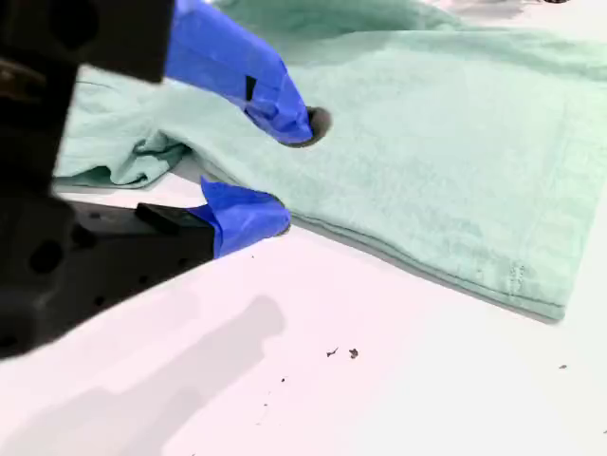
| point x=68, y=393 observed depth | 7.9 inches |
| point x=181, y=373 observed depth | 8.0 inches |
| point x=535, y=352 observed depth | 7.6 inches |
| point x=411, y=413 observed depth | 7.0 inches |
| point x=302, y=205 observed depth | 10.3 inches |
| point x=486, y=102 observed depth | 11.7 inches |
